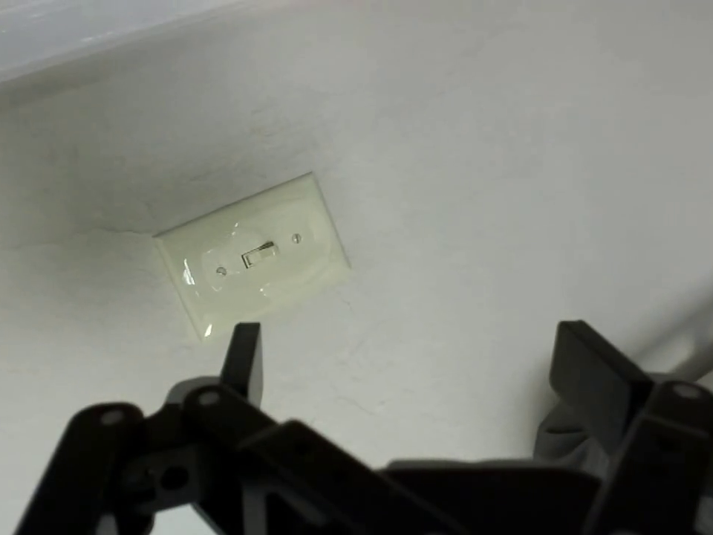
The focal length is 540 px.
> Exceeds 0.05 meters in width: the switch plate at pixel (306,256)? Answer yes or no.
yes
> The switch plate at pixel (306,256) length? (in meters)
About 0.123 meters, I think.
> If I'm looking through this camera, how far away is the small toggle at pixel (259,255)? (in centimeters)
Roughly 38.9 centimeters from the viewpoint.
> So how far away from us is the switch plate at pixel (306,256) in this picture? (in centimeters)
Its depth is about 40.1 centimeters.
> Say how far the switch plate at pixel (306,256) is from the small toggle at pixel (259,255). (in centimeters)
3.5 centimeters or so.
